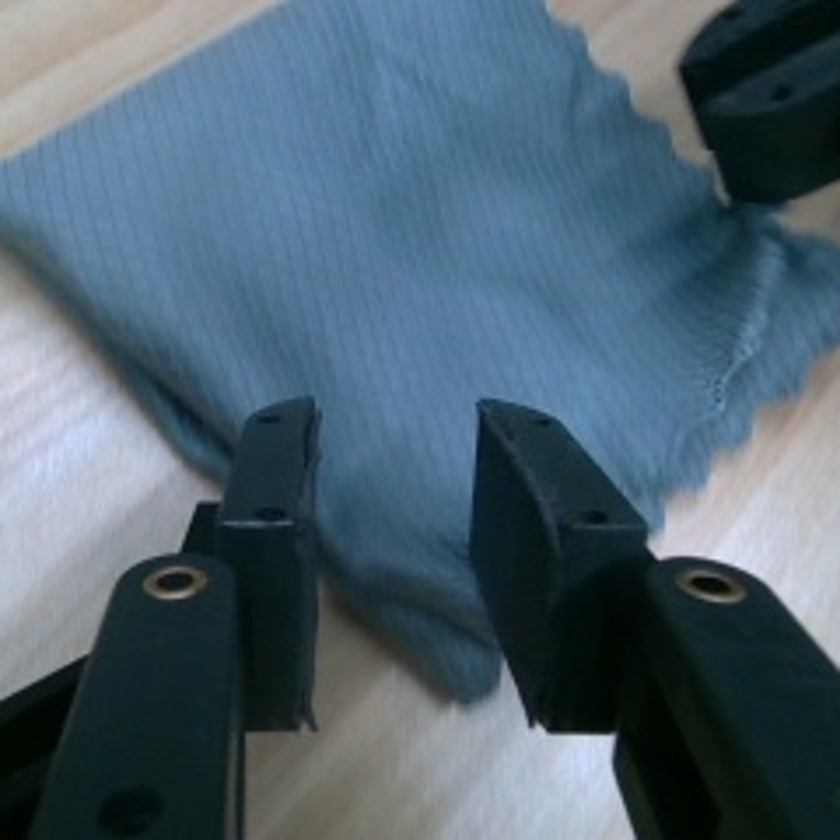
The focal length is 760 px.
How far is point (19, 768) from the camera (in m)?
0.06
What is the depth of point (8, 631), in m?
0.11
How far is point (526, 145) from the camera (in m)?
0.16
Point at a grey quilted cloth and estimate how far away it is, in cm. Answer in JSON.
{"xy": [376, 218], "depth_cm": 14.9}
